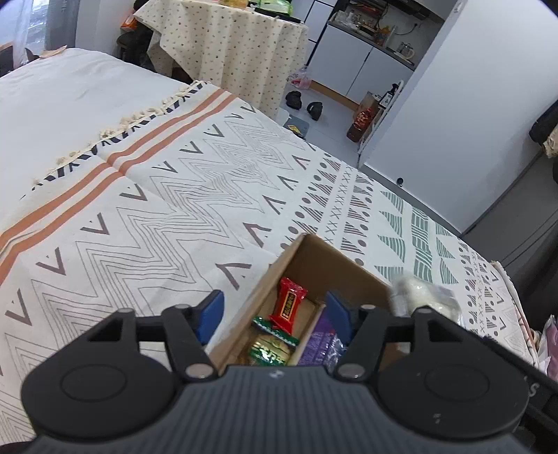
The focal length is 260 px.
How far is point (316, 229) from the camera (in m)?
0.442
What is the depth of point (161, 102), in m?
0.518
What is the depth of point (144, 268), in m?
0.279
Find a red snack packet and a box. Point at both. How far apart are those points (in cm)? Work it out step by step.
Red snack packet: pixel (291, 293), depth: about 28.0 cm
Box: pixel (310, 262), depth: about 28.5 cm
Difference in the image plane: about 4.0 cm
Depth difference = 28.5 - 28.0 = 0.5 cm
Distance = sqrt(difference in the image plane^2 + depth difference^2) = sqrt(4.0^2 + 0.5^2) = 4.0 cm
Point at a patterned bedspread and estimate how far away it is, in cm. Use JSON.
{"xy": [183, 205], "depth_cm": 36.5}
